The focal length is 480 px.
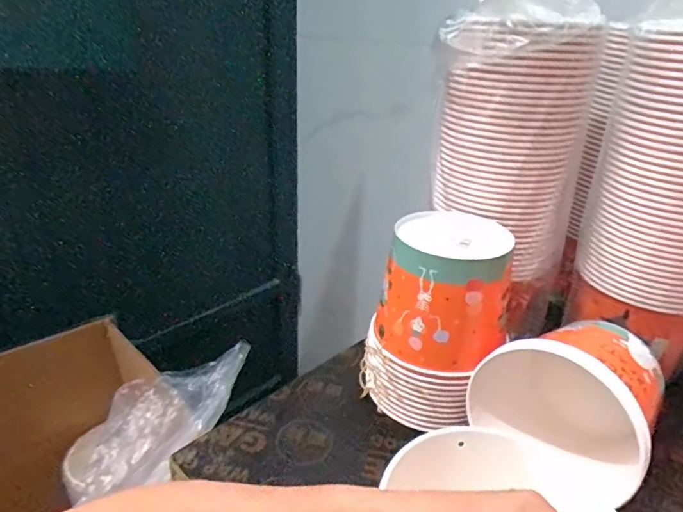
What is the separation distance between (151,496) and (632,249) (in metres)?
0.56

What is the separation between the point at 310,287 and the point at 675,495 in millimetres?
1261

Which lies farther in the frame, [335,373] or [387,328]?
[335,373]

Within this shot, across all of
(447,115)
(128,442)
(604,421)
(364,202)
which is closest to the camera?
(604,421)

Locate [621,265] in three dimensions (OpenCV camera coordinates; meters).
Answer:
(0.341, 0.011, 0.592)

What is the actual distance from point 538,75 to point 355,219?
3.536 ft

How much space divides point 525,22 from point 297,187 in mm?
1125

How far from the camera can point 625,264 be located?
1.930ft

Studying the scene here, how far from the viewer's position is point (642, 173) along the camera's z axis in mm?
551

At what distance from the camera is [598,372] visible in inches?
17.37

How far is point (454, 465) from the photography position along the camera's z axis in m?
0.40

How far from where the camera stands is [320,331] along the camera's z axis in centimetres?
168.9

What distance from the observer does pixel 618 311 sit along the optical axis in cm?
61.4

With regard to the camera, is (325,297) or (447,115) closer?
(447,115)

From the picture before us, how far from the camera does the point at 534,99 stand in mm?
542

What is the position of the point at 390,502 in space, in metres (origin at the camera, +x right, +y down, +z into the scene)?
(0.028, 0.139, 0.273)

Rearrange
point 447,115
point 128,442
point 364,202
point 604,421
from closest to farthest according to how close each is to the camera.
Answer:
point 604,421 < point 447,115 < point 128,442 < point 364,202

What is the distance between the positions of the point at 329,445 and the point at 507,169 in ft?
1.26

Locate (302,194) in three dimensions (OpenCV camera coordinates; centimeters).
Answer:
(-12.8, -20.1, 157.7)

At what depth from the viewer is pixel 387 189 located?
1.58 metres

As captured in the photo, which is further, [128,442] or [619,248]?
[128,442]

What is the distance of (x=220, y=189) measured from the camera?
1356 millimetres

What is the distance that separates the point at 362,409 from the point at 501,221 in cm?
28.9
